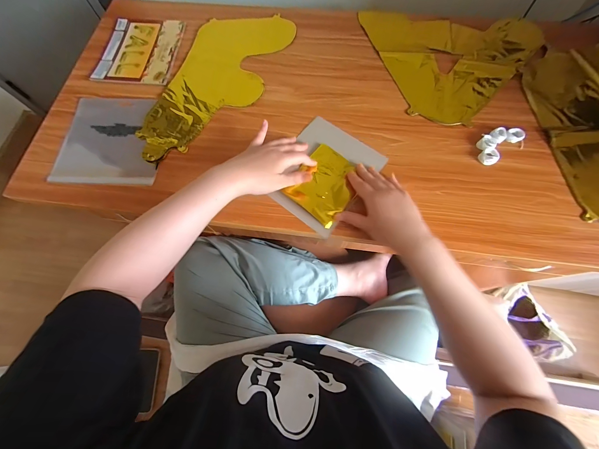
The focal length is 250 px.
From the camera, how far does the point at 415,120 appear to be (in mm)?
485

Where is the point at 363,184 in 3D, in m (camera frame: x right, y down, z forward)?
(0.105, -0.066, 0.416)

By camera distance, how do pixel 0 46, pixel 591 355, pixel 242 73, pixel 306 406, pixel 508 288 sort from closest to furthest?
pixel 306 406
pixel 242 73
pixel 508 288
pixel 591 355
pixel 0 46

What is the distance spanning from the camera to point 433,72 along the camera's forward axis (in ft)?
1.712

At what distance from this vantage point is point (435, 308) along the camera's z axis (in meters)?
0.351

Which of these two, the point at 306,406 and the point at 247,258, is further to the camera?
the point at 247,258

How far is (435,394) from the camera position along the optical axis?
0.583m

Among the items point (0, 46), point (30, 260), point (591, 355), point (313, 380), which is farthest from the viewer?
point (30, 260)

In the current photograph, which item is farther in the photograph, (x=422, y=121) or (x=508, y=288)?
(x=508, y=288)

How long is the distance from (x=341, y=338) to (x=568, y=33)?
0.874m

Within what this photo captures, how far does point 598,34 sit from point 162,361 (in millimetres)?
1242

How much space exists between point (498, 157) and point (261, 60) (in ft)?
1.652

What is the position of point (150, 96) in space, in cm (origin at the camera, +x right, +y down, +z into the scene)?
(-30.8, -26.5, 52.1)

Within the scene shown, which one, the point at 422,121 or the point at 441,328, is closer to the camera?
the point at 441,328

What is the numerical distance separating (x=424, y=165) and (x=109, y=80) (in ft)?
2.198

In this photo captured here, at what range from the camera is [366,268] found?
2.140 ft

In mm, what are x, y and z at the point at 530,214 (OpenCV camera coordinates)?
(378, -16, 413)

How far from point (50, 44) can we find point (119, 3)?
3.342ft

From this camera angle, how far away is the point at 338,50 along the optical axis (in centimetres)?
54.8

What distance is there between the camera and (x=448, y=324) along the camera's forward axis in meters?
0.348

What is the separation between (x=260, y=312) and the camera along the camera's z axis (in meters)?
0.605

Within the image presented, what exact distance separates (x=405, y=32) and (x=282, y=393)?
70.5cm

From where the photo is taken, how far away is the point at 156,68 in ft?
1.791
